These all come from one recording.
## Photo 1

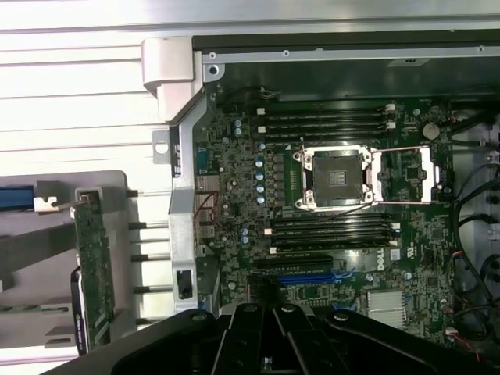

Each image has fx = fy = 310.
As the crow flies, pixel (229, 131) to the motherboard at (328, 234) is 16.7 cm.
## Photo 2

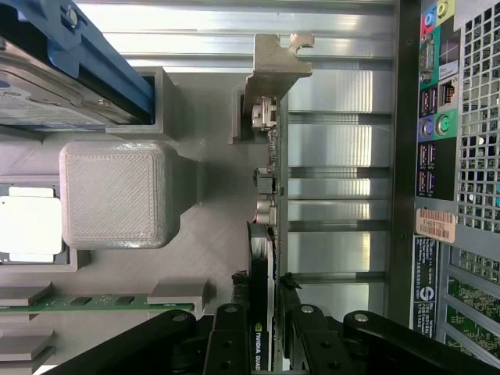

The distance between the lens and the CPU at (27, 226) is 19.9 cm.
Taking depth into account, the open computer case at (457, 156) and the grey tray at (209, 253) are 16.8 cm apart.
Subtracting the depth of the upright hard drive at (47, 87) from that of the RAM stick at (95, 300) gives 10.4 cm.
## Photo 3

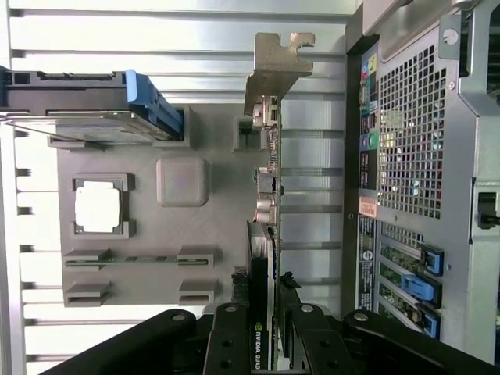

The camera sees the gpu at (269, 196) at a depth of 15.8 cm.
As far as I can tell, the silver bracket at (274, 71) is 11.9 cm from the camera.
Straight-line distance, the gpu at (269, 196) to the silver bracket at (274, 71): 6.2 cm.
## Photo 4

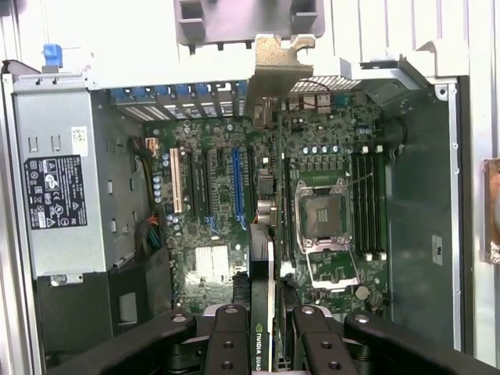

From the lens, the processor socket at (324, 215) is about 42.8 cm away.
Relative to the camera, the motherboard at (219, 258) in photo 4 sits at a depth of 42.4 cm.
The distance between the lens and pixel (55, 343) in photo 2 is 21.9 cm.
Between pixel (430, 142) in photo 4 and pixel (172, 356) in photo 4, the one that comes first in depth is pixel (172, 356) in photo 4.
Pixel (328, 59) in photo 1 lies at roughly 21.0 cm from the camera.
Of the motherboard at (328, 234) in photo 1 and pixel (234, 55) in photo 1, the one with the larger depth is the motherboard at (328, 234) in photo 1.
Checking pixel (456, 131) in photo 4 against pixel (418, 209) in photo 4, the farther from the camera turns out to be pixel (418, 209) in photo 4.
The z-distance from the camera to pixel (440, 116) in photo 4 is 29.3 cm.
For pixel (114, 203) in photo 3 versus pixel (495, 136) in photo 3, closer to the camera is pixel (495, 136) in photo 3.
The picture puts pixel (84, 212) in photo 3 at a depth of 29.8 cm.
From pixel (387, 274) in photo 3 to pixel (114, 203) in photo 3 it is 26.9 cm.
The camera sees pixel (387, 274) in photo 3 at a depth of 28.7 cm.
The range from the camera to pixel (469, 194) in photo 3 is 16.3 cm.
